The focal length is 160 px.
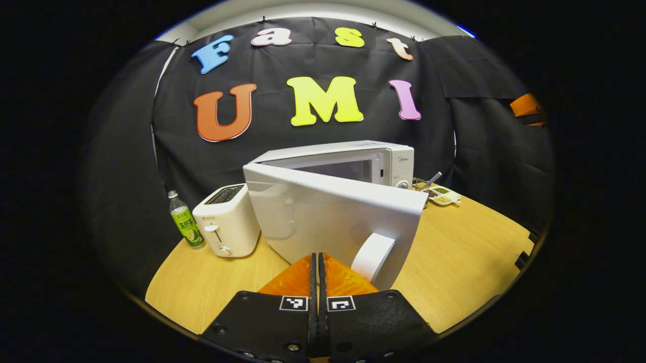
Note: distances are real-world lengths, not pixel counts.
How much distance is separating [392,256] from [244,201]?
357 mm

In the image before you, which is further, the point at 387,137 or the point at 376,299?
the point at 387,137

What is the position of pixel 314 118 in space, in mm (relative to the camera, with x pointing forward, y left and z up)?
(673, 32, 334)

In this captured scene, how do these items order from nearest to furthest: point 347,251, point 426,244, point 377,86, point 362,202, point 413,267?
point 362,202 → point 347,251 → point 413,267 → point 426,244 → point 377,86

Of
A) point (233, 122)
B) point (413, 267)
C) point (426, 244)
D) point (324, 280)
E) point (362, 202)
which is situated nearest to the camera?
point (324, 280)

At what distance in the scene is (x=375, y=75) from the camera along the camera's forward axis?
66.5 centimetres

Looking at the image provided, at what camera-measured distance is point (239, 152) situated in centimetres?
60.8

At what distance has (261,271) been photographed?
287 mm

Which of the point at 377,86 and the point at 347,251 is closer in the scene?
the point at 347,251

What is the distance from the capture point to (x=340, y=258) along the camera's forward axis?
0.17 meters

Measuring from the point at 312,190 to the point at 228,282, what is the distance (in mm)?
313

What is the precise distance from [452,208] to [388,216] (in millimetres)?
533

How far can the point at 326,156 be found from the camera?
0.34 m

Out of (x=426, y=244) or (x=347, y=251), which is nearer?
(x=347, y=251)

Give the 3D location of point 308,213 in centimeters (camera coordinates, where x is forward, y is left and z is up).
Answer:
(18.1, 1.6, -3.9)

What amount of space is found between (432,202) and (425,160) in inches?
16.37

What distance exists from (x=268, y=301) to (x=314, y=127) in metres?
0.72

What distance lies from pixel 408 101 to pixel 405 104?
3.9cm

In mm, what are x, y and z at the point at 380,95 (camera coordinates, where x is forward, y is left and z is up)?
(694, -313, 536)

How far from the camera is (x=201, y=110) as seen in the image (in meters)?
0.50

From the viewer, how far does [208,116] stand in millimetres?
520

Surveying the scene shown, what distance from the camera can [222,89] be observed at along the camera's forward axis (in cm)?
51.0

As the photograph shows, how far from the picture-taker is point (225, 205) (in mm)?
305
